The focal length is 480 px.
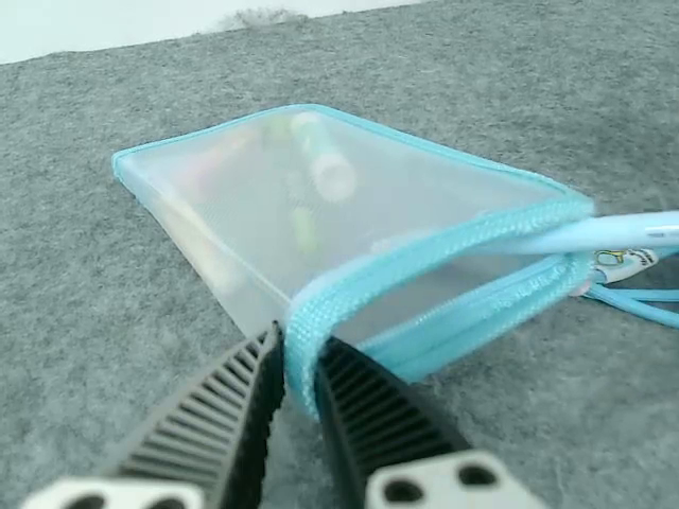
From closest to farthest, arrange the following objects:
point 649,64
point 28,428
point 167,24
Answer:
point 28,428, point 649,64, point 167,24

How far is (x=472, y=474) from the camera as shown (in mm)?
75

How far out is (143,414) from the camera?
7.59 inches

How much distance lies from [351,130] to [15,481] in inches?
9.10

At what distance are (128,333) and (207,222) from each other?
0.06m

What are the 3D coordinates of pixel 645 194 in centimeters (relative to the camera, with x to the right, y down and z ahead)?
(16.9, -3.3, 26.4)

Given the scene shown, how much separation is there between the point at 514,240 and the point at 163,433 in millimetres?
103

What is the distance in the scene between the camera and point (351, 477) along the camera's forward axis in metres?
0.08

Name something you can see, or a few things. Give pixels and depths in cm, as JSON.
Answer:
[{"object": "pouch", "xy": [277, 212], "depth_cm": 24.1}]

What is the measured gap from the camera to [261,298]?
0.670 feet

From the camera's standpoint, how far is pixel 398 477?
74 millimetres

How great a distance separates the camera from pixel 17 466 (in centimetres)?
18.1

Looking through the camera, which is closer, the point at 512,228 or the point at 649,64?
the point at 512,228

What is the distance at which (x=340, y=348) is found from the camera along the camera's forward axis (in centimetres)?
11.8

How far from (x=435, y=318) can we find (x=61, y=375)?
163mm

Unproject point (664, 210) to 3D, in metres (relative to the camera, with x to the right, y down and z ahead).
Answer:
(0.174, -0.023, 0.255)

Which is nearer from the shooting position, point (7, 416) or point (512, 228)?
point (512, 228)

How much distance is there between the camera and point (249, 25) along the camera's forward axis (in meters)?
0.41
